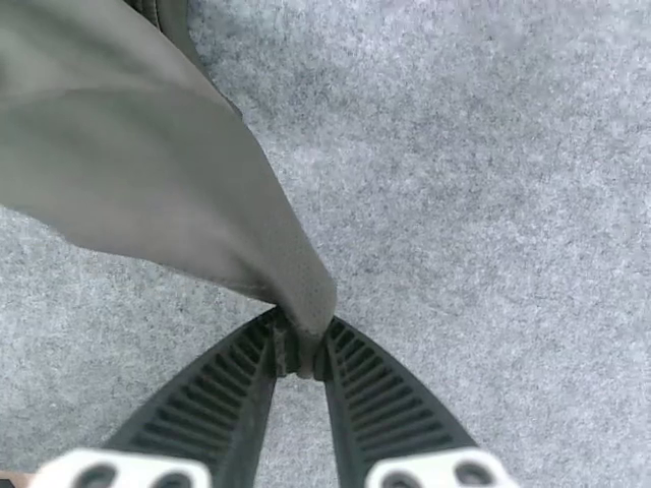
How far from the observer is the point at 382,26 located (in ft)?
0.850

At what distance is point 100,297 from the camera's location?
0.253 m

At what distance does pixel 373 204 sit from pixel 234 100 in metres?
0.099

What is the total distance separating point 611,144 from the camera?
302 millimetres

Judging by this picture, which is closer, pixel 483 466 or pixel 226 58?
pixel 483 466

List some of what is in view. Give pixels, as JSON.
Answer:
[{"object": "olive shirt", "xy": [142, 173]}]

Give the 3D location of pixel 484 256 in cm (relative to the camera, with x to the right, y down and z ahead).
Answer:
(9.7, 0.8, 29.7)

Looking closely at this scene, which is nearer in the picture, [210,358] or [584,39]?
[210,358]

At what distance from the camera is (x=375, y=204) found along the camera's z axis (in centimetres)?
27.6

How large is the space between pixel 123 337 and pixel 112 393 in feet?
0.112

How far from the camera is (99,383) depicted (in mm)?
260

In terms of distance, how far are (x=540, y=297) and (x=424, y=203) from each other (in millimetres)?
107

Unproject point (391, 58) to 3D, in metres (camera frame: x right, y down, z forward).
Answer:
(0.032, -0.107, 0.263)

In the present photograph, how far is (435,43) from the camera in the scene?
0.267 m

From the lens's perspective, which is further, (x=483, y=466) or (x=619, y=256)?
(x=619, y=256)

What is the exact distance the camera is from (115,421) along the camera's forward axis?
0.266 meters

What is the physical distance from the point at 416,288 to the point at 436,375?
0.063m

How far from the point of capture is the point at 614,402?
13.30 inches
